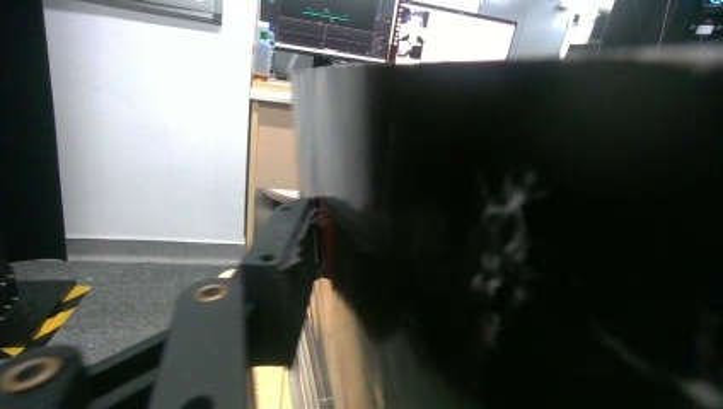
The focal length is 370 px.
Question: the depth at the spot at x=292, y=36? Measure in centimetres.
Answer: 163

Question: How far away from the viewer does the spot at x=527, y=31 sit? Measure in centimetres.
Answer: 196

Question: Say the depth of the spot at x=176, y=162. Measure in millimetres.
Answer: 1365

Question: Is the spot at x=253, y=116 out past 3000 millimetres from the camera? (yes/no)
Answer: no

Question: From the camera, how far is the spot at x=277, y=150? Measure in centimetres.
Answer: 144

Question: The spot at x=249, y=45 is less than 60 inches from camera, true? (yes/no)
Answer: yes

